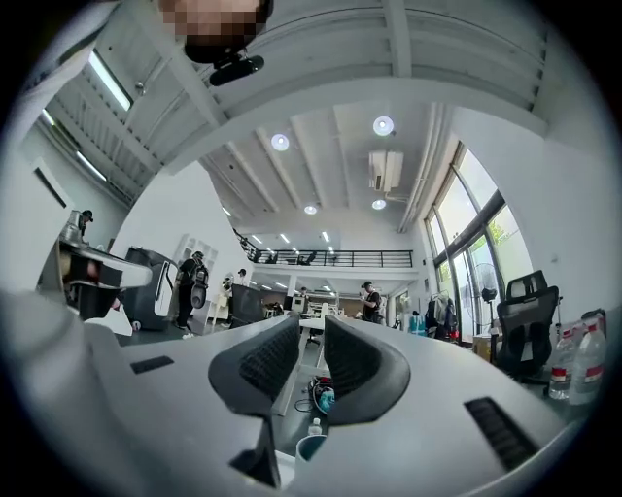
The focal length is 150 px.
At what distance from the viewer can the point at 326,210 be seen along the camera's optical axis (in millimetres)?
7374

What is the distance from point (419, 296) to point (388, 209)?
12.756ft

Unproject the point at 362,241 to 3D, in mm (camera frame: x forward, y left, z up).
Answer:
(6269, -2282, 207)

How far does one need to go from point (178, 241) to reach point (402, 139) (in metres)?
6.654

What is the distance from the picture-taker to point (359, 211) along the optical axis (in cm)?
688.5

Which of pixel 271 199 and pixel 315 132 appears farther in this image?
pixel 271 199

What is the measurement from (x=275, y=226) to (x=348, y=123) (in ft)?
19.138

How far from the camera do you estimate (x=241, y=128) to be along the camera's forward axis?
1195 mm

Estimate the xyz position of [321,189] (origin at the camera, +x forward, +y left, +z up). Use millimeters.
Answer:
(6406, -452, 2550)

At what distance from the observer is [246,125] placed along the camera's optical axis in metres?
1.167

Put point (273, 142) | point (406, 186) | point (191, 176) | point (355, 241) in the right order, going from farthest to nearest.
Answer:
point (355, 241), point (406, 186), point (273, 142), point (191, 176)

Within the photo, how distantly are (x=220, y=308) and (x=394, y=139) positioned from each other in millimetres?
7074

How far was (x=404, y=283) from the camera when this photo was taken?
567.4cm

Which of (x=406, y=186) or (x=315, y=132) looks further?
(x=406, y=186)

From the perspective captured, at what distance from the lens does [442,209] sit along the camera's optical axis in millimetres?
3618

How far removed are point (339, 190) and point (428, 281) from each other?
5.035 metres

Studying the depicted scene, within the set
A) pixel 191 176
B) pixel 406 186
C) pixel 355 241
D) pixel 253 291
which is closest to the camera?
pixel 253 291

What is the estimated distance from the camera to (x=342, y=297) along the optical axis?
7.088 metres

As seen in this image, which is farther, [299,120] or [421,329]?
[299,120]

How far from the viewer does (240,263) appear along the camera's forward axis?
178.11 inches

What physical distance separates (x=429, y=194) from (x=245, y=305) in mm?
5485

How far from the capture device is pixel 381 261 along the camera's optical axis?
570.4cm

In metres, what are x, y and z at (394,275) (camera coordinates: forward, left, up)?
(5.313, -3.279, -1.163)
